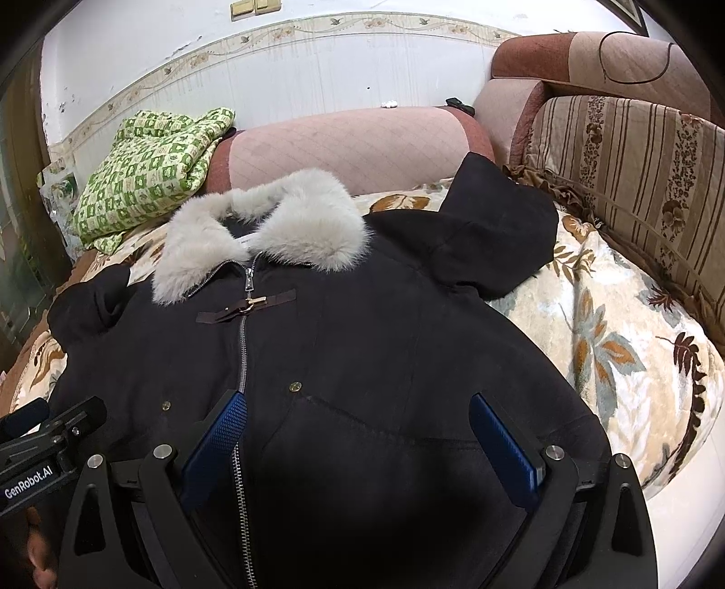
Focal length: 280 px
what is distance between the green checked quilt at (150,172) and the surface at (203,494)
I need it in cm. 72.3cm
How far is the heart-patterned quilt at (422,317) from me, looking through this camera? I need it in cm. Not in the image
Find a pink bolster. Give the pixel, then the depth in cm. (354,150), 60.2cm
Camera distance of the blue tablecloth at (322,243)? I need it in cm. No blue tablecloth in view
